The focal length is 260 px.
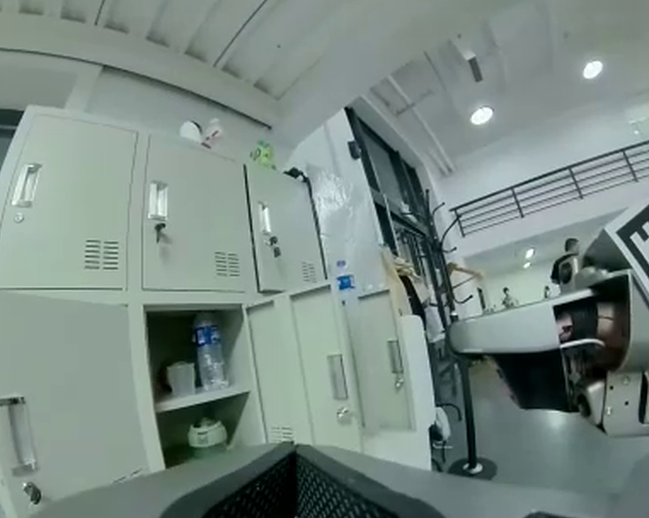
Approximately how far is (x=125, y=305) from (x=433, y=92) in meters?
5.251

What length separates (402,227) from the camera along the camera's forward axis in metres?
4.026

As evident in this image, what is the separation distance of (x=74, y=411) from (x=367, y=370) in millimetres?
705

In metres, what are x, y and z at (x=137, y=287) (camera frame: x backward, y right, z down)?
(-0.439, -0.375, 0.043)

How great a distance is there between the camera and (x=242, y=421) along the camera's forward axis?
594mm

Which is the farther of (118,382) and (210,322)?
(210,322)

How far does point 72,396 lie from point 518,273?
21.370 feet

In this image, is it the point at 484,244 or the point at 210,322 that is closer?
the point at 210,322

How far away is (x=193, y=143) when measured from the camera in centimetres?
66.9

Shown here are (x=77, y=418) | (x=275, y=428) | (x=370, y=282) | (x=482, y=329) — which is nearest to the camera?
(x=482, y=329)

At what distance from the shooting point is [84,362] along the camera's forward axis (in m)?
0.286

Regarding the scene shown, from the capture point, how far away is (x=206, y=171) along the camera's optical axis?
67.3 centimetres

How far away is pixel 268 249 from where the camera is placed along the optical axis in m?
0.719

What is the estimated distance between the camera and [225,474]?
5.8cm

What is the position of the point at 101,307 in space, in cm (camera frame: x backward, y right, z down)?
(-35.4, -39.3, 6.9)

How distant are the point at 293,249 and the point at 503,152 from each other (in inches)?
245.60

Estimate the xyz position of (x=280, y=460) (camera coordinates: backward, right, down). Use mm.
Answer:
(-76, -16, 75)

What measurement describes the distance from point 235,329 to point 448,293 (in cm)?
123.3

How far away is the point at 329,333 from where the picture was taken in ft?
1.670

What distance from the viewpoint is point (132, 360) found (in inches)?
14.91

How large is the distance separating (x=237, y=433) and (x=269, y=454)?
0.704m

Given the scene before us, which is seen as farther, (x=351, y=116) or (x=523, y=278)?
(x=523, y=278)

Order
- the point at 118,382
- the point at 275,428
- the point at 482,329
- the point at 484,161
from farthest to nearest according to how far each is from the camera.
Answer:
the point at 484,161 > the point at 275,428 > the point at 118,382 > the point at 482,329
